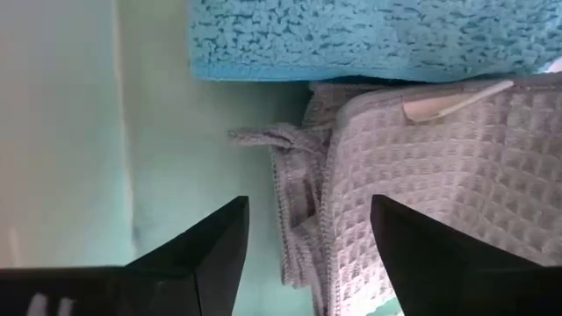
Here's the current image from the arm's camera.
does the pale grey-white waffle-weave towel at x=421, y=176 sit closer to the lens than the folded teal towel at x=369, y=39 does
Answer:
No.
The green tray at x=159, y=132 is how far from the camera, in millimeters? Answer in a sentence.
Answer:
Measured from the camera, the green tray at x=159, y=132 is 116 millimeters away.
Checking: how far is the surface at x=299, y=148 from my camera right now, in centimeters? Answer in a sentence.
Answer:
Along the camera's viewing axis, the surface at x=299, y=148 is 11 centimeters out.
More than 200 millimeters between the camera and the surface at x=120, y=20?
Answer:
No.
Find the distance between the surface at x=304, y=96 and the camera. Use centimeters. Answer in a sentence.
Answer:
The surface at x=304, y=96 lies at roughly 13 centimeters from the camera.
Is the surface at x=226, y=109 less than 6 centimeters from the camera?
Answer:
No.
